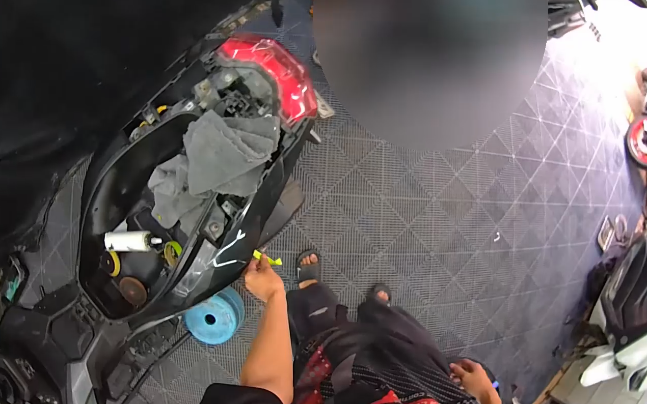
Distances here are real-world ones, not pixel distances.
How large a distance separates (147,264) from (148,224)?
0.131 m

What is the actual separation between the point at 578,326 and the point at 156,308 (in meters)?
2.706

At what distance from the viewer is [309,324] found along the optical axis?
0.682 metres

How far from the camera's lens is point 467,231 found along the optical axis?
5.151 ft

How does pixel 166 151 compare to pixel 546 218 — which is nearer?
pixel 166 151

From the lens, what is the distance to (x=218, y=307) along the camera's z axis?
121.9 cm

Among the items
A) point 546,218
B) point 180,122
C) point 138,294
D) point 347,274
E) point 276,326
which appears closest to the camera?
point 276,326

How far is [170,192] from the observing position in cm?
75.3

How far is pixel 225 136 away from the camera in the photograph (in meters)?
0.562

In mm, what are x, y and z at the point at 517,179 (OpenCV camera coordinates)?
(1171, -120, 1637)

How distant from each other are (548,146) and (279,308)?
6.572 feet

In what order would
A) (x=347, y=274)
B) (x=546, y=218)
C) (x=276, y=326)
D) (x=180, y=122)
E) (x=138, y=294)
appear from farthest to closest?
(x=546, y=218) → (x=347, y=274) → (x=138, y=294) → (x=180, y=122) → (x=276, y=326)

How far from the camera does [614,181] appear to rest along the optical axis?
1.803m

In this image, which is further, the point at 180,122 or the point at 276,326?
the point at 180,122

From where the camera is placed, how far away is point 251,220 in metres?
0.796

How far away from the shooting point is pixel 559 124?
1708mm

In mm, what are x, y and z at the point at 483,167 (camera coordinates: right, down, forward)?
(909, -185, 1623)

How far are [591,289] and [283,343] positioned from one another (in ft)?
7.599

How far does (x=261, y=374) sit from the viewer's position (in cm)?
42.4

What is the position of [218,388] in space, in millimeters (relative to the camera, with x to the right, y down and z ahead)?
(-143, 251, 349)

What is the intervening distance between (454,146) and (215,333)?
4.921ft

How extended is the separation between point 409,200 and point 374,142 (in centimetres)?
34.2

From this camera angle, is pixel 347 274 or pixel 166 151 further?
pixel 347 274
